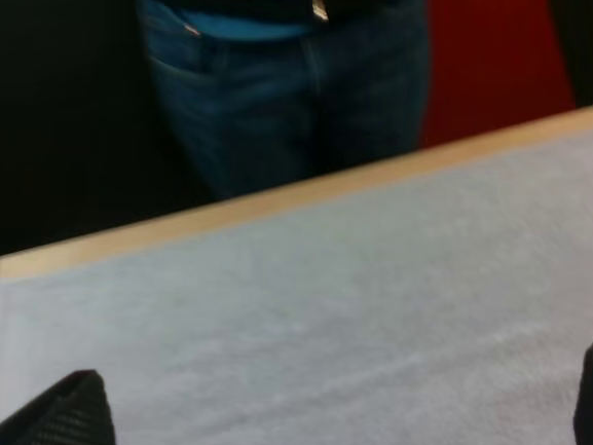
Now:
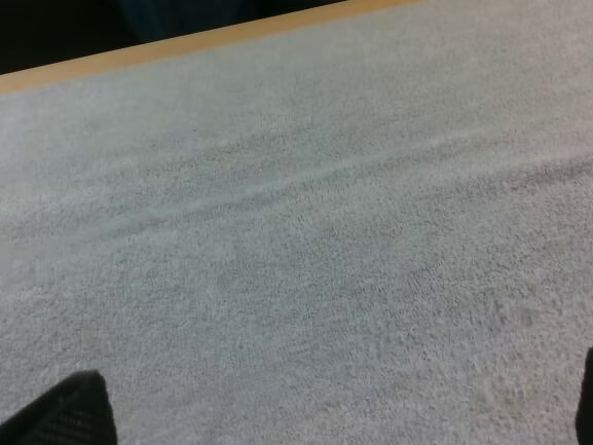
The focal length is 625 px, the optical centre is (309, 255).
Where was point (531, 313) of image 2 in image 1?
out of view
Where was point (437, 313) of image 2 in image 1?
out of view
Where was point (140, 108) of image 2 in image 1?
[220, 281]
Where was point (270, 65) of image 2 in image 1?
[338, 234]
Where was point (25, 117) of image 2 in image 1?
[115, 288]
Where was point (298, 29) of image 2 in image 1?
[361, 192]
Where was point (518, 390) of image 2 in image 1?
out of view
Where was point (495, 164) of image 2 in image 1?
[559, 366]
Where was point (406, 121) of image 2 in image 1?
[470, 309]
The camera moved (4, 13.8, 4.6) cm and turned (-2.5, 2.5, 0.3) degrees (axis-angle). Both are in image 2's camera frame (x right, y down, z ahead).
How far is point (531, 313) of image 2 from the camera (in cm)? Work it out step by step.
Match in image 1: out of view, so can't triangulate
Depth by eye ≈ 38.6 cm
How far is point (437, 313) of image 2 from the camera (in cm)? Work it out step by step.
Match in image 1: out of view, so can't triangulate
Depth by eye ≈ 39.1 cm
